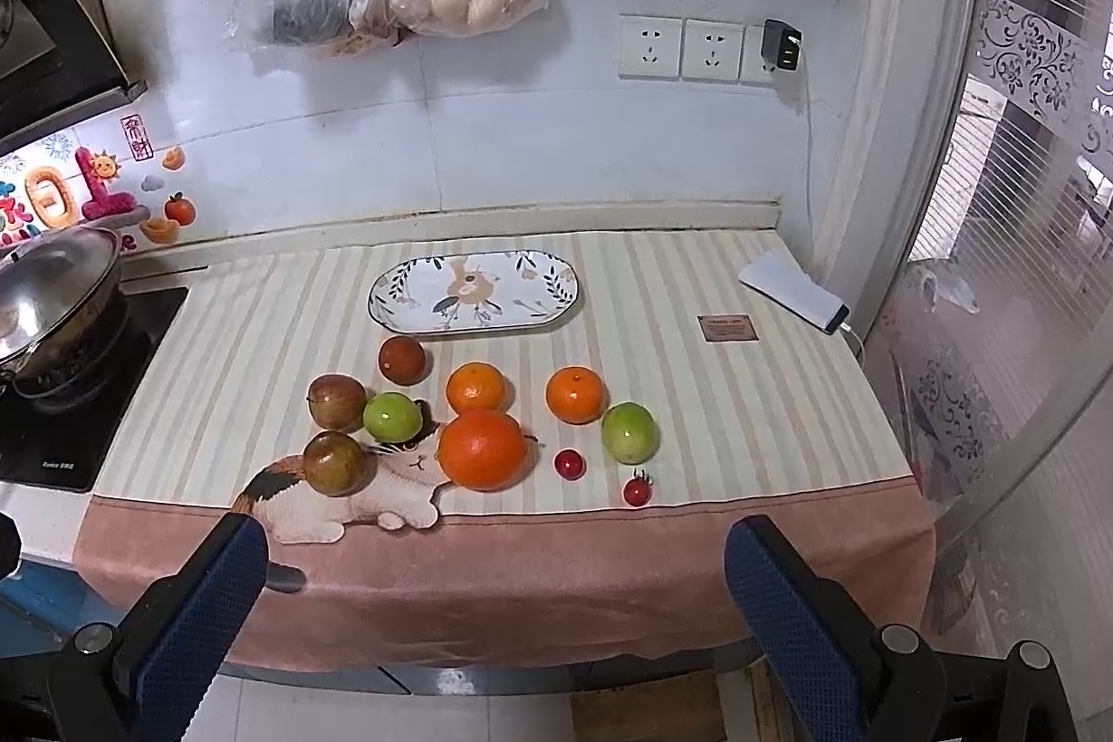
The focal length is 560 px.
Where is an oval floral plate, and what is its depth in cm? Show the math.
Pixel: (476, 293)
Edges: (369, 301), (577, 285)
Size in the image = sqrt((577 - 369)**2 + (301 - 285)**2) = 209 px
Physical size ~ 27.8 cm
Depth = focal length * physical size / size in the image = 560 * 27.8 / 209 = 74.5 cm
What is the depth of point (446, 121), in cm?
73.3
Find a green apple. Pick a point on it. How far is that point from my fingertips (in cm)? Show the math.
Where the fingertips would meet: pixel (497, 513), depth ~ 12.9 cm
Green apple: pixel (392, 417), depth ~ 57.7 cm
Forward = object depth - fingertip depth = 57.7 - 12.9 = 44.8 cm
Right of the fingertips ~ -10.6 cm
Down from the fingertips ~ 2.4 cm
Total distance = sqrt(forward**2 + right**2 + down**2) = sqrt(44.8**2 + (-10.6)**2 + 2.4**2) = 46.1 cm
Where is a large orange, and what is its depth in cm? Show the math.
Pixel: (483, 448)
Edges: (439, 441), (526, 458)
Size in the image = sqrt((526 - 439)**2 + (458 - 441)**2) = 89 px
Physical size ~ 8.6 cm
Depth = focal length * physical size / size in the image = 560 * 8.6 / 89 = 54.1 cm
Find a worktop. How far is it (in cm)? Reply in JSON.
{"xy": [725, 469], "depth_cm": 54.0}
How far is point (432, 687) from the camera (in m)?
0.996
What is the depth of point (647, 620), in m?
0.499
